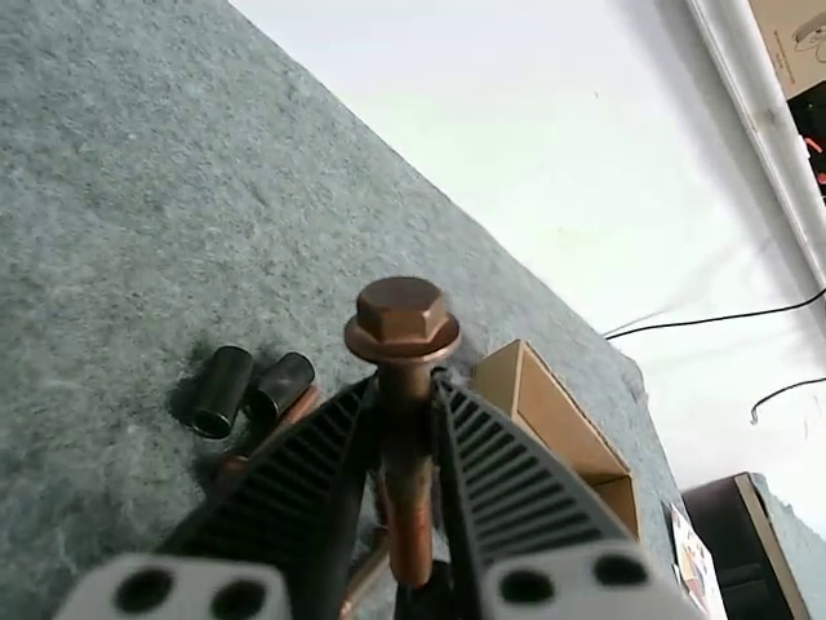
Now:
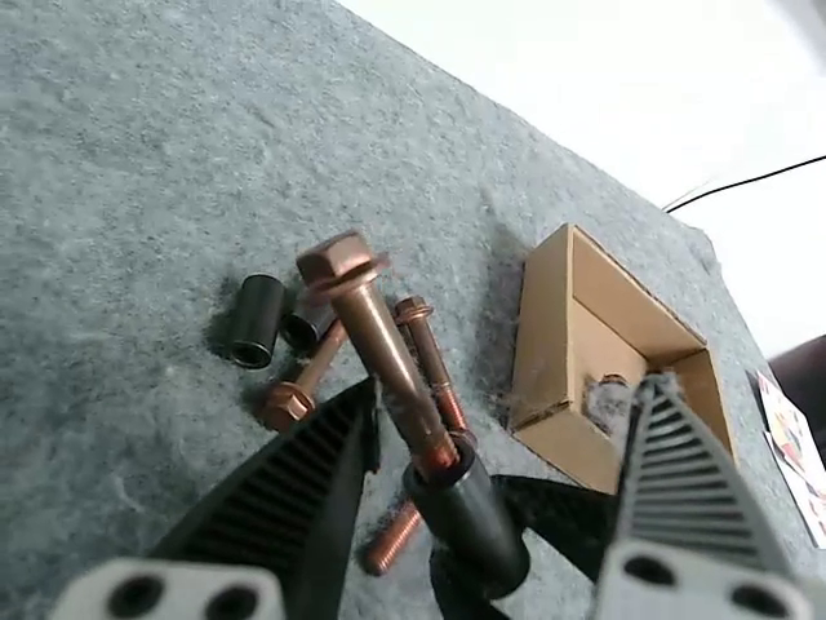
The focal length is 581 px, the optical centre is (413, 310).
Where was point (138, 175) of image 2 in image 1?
[135, 232]
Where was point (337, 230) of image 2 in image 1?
[309, 312]
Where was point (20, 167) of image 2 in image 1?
[26, 208]
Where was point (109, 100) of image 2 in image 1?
[121, 157]
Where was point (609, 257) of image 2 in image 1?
[552, 376]
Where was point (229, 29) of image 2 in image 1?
[242, 110]
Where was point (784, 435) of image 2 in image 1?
[690, 570]
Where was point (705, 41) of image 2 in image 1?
[656, 198]
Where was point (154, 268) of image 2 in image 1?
[133, 324]
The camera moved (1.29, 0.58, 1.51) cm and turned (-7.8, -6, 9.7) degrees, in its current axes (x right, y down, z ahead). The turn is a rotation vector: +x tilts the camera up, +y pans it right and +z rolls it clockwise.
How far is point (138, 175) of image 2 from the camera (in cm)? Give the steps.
Same point in image 1: (135, 232)
Lens distortion: small
Without the rotation = (135, 232) rotated by (7.8, 6, -9.7) degrees = (186, 198)
Parallax in x = 186 - 138 = 48 px
Pixels from centre = 186 - 413 = -227 px
Depth = (focal length * move right - pixels from centre * move ahead) / parallax = (581 * 1.29 - (-227) * 1.51) / 48 = (749.49 - (-342.77)) / 48 = 1092.26 / 48 = 22.8 cm
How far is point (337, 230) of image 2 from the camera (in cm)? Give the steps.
Same point in image 1: (309, 312)
Lens distortion: small
Without the rotation = (309, 312) rotated by (7.8, 6, -9.7) degrees = (365, 246)
Parallax in x = 365 - 337 = 28 px
Pixels from centre = 365 - 413 = -48 px
Depth = (focal length * move right - pixels from centre * move ahead) / parallax = (581 * 1.29 - (-48) * 1.51) / 28 = (749.49 - (-72.48)) / 28 = 821.97 / 28 = 29.4 cm
